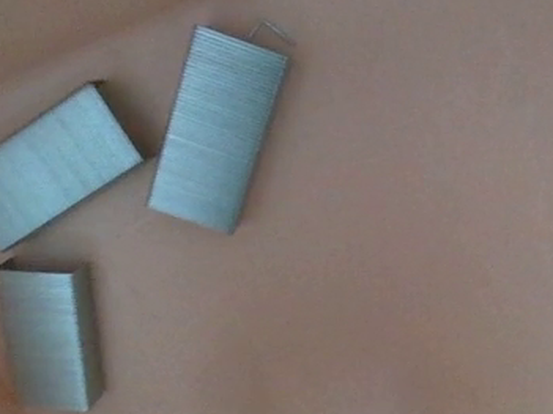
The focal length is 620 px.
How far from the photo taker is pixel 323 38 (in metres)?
0.09

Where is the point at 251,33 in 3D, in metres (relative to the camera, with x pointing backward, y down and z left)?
(-0.087, -0.024, 0.003)

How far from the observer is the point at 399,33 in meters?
0.09

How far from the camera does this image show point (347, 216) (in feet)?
0.30

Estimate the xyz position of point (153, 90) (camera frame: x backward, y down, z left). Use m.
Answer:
(-0.091, -0.016, 0.017)

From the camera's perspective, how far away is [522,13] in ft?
0.27

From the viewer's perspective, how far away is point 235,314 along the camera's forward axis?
9.9 centimetres

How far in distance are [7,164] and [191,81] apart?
0.03m

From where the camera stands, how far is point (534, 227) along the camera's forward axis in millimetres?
90

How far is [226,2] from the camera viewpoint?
87 millimetres

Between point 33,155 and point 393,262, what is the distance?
0.177 feet

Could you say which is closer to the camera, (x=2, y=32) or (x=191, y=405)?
(x=2, y=32)

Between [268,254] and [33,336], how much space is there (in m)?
0.04

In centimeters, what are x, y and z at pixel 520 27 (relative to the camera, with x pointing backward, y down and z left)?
(-8.3, -2.4, -3.3)

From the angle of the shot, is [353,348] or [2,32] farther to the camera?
[353,348]

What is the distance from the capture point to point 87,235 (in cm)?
9.8

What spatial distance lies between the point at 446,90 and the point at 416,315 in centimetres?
3.5

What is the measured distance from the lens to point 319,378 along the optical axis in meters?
0.10

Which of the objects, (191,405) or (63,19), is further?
(191,405)

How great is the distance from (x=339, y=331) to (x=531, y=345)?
0.102 feet

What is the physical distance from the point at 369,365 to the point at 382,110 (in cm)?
4.1
